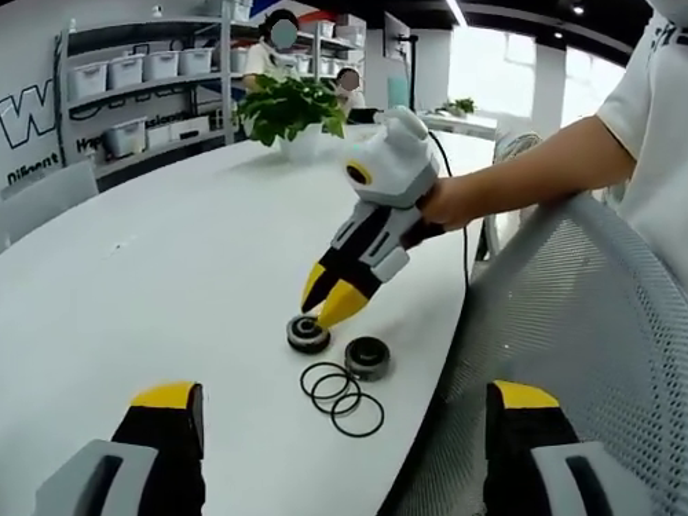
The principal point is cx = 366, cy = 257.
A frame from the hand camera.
Question: In the camera's frame, with x right, y down, z forward, what is the (x, y, z) position of the metal wheel in m?
Answer: [0.009, 0.093, 0.253]

Question: quick one: x, y, z of the potted plant from the camera in m? axes x right, y down, z forward.
Answer: [-0.212, -0.459, 0.797]

